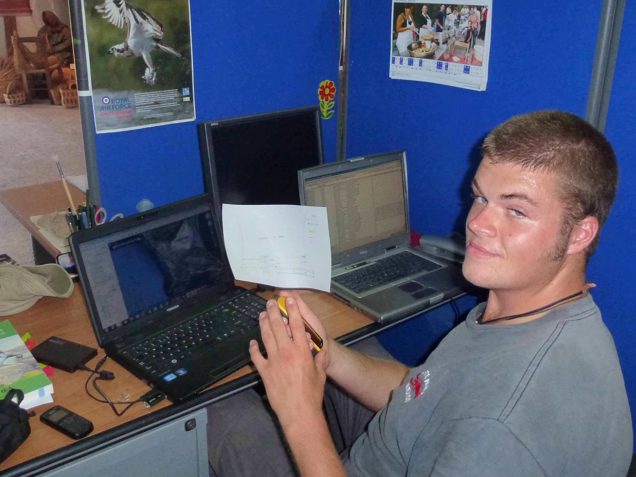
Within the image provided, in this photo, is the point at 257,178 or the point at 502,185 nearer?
the point at 502,185

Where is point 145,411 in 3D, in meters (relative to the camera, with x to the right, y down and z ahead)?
(-0.33, 0.33, 1.14)

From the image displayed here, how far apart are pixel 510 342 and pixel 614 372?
0.15 meters

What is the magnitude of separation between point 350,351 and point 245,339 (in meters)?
0.23

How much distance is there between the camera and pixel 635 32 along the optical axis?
4.39 ft

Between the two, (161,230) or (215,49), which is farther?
(215,49)

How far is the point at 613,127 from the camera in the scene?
143 cm

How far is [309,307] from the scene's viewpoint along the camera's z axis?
1.54 metres

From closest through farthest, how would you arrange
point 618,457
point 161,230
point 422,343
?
point 618,457 → point 161,230 → point 422,343

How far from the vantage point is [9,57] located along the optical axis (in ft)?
25.7

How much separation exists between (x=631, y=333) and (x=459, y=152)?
0.65 metres

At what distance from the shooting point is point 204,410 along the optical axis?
1213 millimetres

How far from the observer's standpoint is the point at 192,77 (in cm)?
161

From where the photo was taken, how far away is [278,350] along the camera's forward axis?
1.04 meters

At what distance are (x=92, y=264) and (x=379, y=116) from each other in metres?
1.04

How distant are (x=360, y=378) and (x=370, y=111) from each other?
3.17 feet

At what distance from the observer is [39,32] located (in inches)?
306

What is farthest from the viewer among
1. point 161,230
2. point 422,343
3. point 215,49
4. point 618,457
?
point 422,343

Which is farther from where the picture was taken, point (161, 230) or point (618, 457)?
point (161, 230)

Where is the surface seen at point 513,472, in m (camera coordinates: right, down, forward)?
(0.25, 0.30, 0.78)

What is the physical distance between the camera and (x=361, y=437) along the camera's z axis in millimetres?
1229

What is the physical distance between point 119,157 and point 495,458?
1173mm

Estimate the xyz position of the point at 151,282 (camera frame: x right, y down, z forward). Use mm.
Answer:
(-378, 101, 1368)
